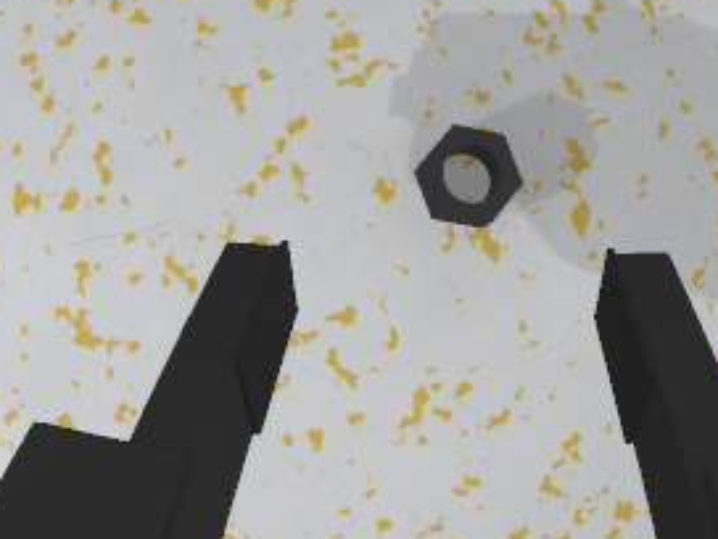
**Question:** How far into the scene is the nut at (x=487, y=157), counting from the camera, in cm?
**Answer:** 22.4cm

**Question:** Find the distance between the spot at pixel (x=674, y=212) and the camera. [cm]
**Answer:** 23.6cm

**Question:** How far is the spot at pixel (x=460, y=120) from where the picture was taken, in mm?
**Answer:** 234mm

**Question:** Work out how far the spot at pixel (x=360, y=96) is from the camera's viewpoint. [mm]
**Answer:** 233mm

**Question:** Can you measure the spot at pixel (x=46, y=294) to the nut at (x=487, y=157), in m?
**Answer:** 0.172m

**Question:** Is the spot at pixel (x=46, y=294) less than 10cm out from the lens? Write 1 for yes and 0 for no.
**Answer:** 0

